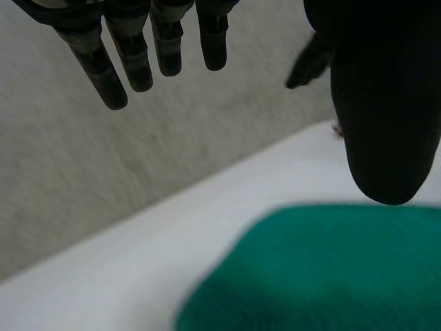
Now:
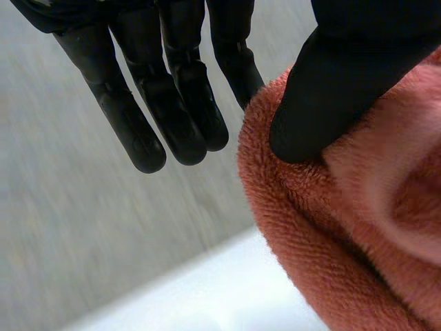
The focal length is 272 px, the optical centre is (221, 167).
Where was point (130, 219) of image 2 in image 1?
[55, 180]
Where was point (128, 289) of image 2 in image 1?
[56, 245]
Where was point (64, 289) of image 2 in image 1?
out of view
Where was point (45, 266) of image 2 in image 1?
out of view
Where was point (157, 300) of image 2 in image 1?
[81, 251]
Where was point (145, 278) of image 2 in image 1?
[73, 234]
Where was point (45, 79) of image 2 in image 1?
out of view
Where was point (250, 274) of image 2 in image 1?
[163, 224]
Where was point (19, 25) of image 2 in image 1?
out of view
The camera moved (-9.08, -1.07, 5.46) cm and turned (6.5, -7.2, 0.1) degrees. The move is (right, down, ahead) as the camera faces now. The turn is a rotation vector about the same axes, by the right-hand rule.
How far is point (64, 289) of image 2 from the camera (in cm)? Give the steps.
Match in image 1: out of view, so can't triangulate
Estimated depth ≈ 47.0 cm
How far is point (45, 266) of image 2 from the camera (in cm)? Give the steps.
Match in image 1: out of view, so can't triangulate
Estimated depth ≈ 46.1 cm
